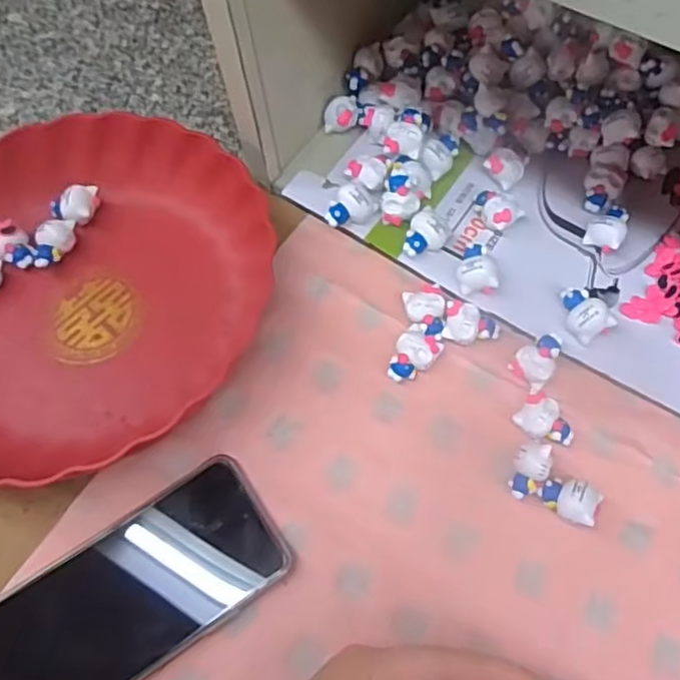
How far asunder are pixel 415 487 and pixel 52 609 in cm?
19.8

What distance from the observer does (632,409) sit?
1.251ft

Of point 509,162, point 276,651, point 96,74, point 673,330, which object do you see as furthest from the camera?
point 96,74

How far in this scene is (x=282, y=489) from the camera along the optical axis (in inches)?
15.03

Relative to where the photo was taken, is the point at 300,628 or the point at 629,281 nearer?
the point at 300,628

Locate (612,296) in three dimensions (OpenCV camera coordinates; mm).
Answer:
(177, -29, 405)

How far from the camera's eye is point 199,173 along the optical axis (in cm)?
44.9

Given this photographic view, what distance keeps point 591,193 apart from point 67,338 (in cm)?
35.2

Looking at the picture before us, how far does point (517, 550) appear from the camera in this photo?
0.357m

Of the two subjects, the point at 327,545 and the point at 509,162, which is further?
the point at 509,162

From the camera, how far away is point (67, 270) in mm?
462

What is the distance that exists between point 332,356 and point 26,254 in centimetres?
21.1

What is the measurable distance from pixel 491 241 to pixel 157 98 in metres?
0.284

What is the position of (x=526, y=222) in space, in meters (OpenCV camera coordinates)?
(0.129, -0.080, 0.434)

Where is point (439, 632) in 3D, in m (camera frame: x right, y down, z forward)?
(0.055, 0.154, 0.347)

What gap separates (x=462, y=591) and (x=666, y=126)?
326mm

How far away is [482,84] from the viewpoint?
0.432 metres

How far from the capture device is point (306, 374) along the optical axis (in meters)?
0.412

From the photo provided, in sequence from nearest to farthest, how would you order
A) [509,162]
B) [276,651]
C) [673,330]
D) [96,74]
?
[276,651]
[673,330]
[509,162]
[96,74]

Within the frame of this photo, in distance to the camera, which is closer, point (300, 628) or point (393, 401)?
point (300, 628)

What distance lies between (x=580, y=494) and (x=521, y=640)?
0.082m

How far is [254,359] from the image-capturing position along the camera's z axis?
0.412 meters

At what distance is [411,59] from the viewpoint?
45.0cm
